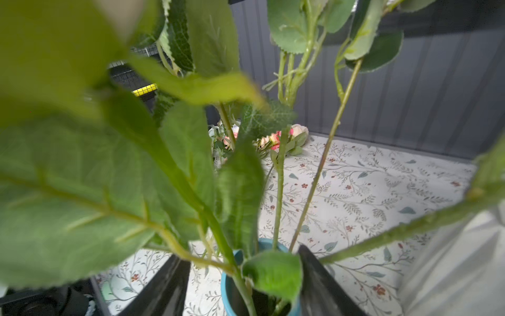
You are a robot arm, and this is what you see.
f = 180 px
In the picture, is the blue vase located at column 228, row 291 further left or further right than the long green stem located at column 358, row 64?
left

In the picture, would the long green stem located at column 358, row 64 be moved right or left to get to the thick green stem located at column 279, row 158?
left

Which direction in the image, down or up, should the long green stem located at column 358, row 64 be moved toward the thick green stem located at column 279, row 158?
down

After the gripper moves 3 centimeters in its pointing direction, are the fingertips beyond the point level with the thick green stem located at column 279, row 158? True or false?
false

